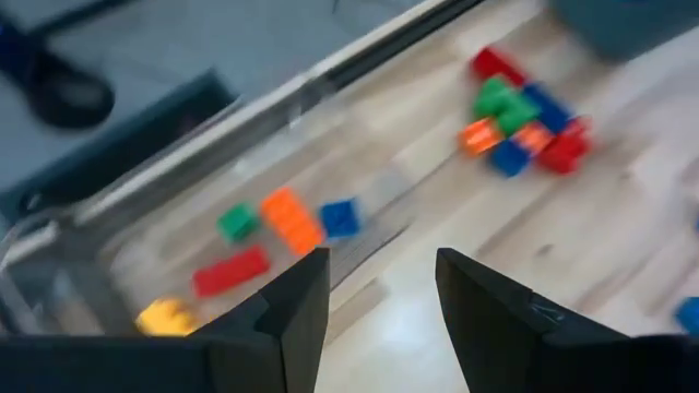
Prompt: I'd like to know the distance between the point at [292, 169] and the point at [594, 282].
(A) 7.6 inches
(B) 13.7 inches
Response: (B) 13.7 inches

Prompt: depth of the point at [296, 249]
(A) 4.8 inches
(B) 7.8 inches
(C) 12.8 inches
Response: (C) 12.8 inches

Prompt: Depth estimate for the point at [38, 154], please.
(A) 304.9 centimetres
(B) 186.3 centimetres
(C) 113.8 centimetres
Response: (C) 113.8 centimetres

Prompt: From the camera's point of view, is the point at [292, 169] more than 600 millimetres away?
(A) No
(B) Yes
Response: (A) No

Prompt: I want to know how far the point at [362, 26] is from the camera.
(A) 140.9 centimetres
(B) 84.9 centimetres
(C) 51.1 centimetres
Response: (A) 140.9 centimetres

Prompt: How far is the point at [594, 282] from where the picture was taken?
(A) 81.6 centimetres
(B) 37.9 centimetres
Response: (B) 37.9 centimetres

